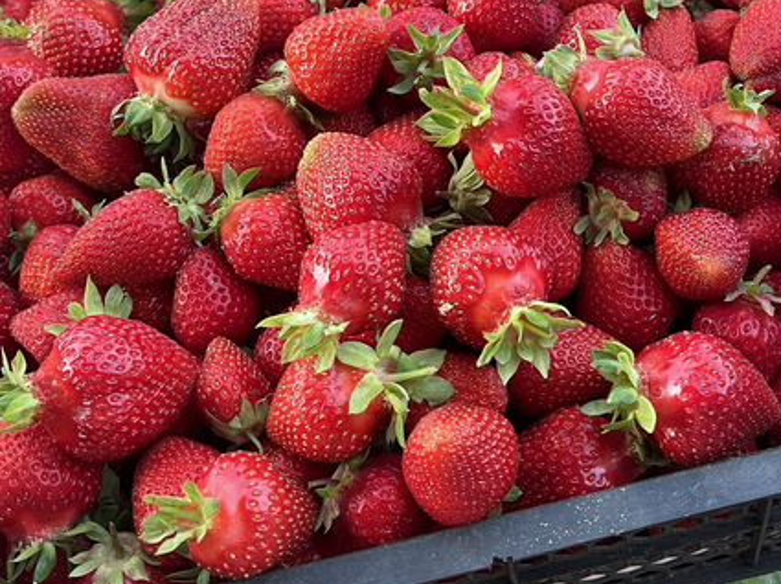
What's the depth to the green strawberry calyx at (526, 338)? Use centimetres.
43.6

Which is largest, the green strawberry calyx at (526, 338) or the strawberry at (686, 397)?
strawberry

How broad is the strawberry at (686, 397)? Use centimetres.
3.3

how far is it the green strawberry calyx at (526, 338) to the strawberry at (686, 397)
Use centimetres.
4.3

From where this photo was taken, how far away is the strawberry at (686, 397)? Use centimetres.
43.3

